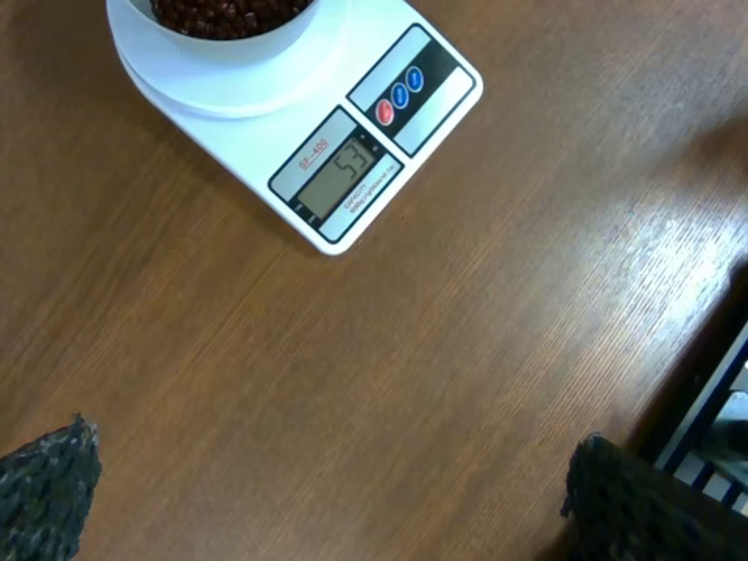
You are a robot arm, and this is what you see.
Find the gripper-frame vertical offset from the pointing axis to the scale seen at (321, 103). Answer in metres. up 0.034
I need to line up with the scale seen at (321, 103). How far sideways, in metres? left 0.012
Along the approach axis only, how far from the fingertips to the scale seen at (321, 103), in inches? 10.0
